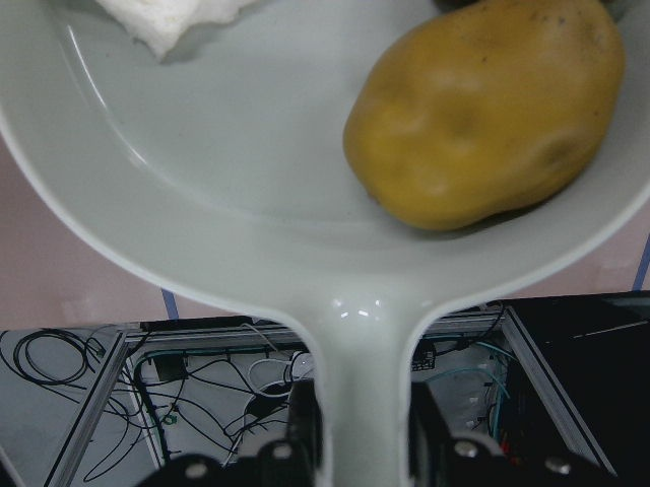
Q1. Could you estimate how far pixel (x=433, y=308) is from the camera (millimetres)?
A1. About 136 millimetres.

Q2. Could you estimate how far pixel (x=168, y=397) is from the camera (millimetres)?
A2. About 1462 millimetres.

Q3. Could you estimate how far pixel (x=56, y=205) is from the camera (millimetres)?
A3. About 128 millimetres.

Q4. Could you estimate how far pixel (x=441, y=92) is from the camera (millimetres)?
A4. About 137 millimetres.

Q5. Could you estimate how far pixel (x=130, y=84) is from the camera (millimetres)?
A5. About 169 millimetres.

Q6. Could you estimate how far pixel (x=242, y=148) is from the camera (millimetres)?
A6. About 180 millimetres.

